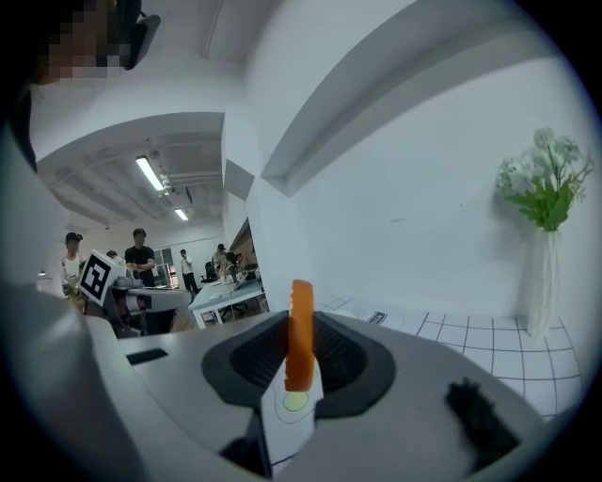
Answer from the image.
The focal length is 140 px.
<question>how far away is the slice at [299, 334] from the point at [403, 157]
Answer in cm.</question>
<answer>46.0 centimetres</answer>
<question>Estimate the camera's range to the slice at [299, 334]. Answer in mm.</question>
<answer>102 millimetres</answer>
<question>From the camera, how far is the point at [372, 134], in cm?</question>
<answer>36.1 centimetres</answer>
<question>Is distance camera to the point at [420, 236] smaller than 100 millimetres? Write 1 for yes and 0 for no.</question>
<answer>0</answer>
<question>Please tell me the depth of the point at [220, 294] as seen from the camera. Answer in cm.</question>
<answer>109.3 centimetres</answer>
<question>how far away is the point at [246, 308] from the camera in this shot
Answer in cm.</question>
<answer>235.0 centimetres</answer>
